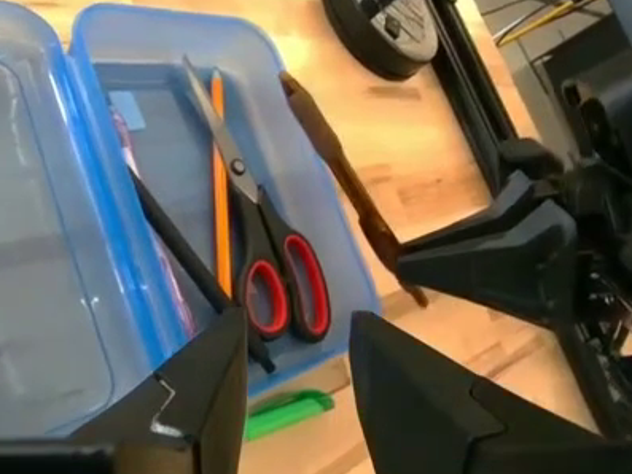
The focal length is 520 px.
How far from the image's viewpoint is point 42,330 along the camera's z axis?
23.8 centimetres

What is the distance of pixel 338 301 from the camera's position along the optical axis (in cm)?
35.2

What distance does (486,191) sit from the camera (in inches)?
21.16

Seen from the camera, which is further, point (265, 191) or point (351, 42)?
point (351, 42)

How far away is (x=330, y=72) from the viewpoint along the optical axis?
0.446 m

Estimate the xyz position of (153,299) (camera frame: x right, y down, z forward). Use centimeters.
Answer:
(-8.2, 3.2, 25.0)

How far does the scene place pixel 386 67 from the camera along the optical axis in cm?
48.2

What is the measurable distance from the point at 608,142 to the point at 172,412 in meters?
0.245

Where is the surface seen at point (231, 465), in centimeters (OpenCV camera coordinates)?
(-1.4, 3.6, 8.0)

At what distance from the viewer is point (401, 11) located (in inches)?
19.45

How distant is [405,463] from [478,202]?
47.0cm

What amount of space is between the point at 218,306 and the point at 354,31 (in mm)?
293

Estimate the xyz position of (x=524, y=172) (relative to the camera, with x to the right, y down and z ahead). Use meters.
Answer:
(0.112, -0.035, 0.296)

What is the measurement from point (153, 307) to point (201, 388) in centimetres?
19.3

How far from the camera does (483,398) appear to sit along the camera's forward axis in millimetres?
71

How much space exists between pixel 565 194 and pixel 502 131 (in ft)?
1.039

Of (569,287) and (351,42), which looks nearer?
(569,287)

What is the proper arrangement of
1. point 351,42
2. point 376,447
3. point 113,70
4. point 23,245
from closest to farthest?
point 376,447
point 23,245
point 113,70
point 351,42

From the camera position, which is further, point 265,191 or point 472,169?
point 472,169

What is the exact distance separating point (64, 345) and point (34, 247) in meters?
0.053

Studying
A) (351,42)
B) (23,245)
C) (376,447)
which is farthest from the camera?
(351,42)

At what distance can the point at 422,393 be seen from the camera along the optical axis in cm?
7.2

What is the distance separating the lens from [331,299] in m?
0.350
